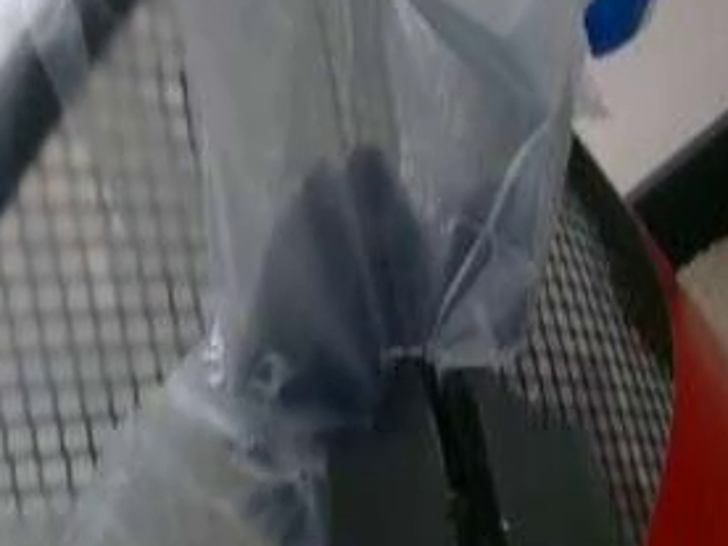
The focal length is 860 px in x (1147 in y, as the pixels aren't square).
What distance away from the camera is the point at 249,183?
12.2 cm

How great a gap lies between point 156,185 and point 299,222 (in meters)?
0.020

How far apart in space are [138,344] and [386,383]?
1.45 inches

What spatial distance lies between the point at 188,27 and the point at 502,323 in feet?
0.191

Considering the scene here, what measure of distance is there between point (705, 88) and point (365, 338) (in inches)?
15.64

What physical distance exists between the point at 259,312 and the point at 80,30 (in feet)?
0.121

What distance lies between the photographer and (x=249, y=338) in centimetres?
12.1

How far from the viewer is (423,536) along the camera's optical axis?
0.100m

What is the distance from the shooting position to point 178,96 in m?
0.121

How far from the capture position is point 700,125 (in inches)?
18.96

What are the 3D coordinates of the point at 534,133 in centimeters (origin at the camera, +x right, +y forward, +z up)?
(2.7, 14.1, 1.6)

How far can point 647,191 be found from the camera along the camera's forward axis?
512 millimetres

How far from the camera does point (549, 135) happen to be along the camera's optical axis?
0.142m

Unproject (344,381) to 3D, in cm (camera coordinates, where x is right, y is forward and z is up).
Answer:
(-0.3, 12.2, -1.2)

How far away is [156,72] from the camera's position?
4.71 inches

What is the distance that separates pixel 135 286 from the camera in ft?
0.407

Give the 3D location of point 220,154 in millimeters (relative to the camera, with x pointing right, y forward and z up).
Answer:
(-20, 122, 12)
